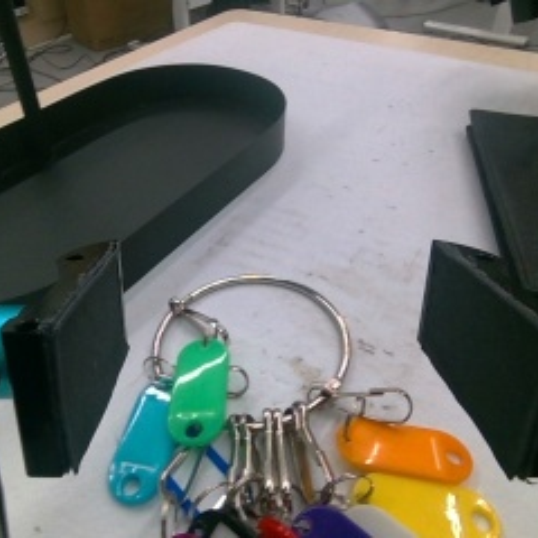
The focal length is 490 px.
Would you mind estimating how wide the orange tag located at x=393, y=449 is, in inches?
About 0.7 in
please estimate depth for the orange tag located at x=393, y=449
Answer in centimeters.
About 17.4 cm
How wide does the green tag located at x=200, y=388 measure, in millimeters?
About 20 mm
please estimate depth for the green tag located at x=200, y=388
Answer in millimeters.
About 186 mm
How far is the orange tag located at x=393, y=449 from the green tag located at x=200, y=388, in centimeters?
About 7.3 cm
